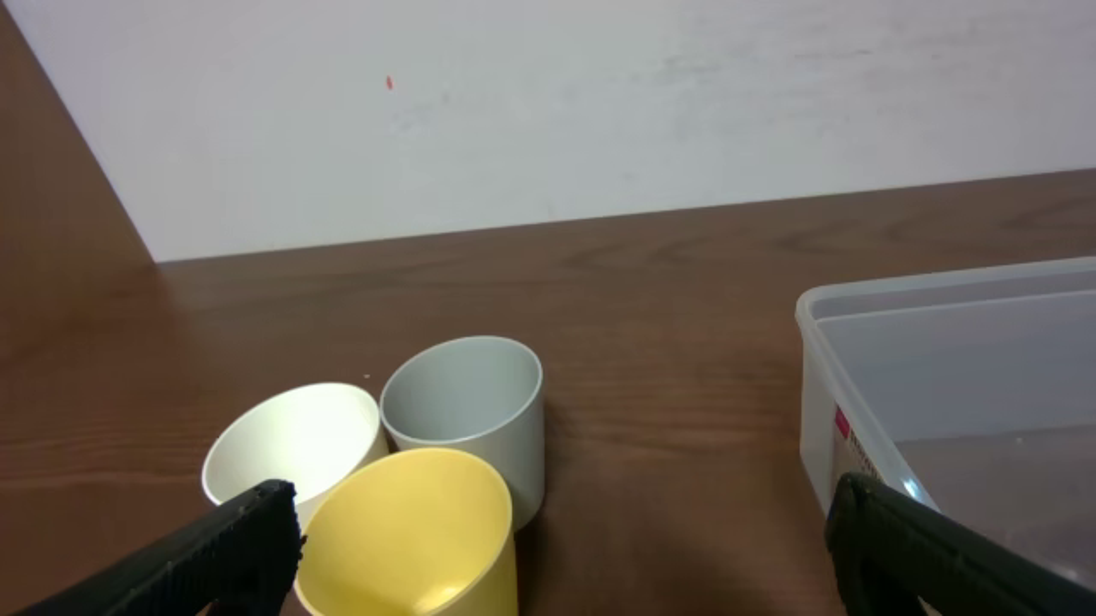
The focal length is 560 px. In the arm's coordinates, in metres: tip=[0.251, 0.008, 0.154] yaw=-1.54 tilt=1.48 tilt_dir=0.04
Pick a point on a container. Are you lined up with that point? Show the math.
Container: at (949, 356)
Spot straight below the gripper: below the image
Gap right in the image ≈ 0.193 m
Gap up in the image ≈ 0.165 m
Image right, in the arm's axes = (cos(yaw), sin(yaw)) = (cos(-1.54), sin(-1.54)) = (0.031, -1.000)
Image up, in the arm's axes = (-sin(yaw), cos(yaw)) = (1.000, 0.031)
Move = gap right × image right + gap up × image up = 0.193 × (0.031, -1.000) + 0.165 × (1.000, 0.031) = (0.171, -0.188) m
New position = tip + move = (0.251, 0.008) + (0.171, -0.188) = (0.422, -0.180) m
Distance to move = √(0.171² + (-0.188)²) = 0.254 m
Lined up (within 0.02 m)? 0.254 ≥ 0.02, so no
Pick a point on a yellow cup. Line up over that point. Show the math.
Yellow cup: at (408, 546)
Spot straight below the gripper: below the image
Gap right in the image ≈ -0.077 m
Gap up in the image ≈ 0.090 m
Image right, in the arm's axes = (cos(yaw), sin(yaw)) = (cos(-1.54), sin(-1.54)) = (0.031, -1.000)
Image up, in the arm's axes = (-sin(yaw), cos(yaw)) = (1.000, 0.031)
Move = gap right × image right + gap up × image up = -0.077 × (0.031, -1.000) + 0.090 × (1.000, 0.031) = (0.088, 0.080) m
New position = tip + move = (0.251, 0.008) + (0.088, 0.080) = (0.339, 0.088) m
Distance to move = √(0.088² + 0.080²) = 0.119 m
Lined up before moving (within 0.02 m)? 0.119 ≥ 0.02, so no
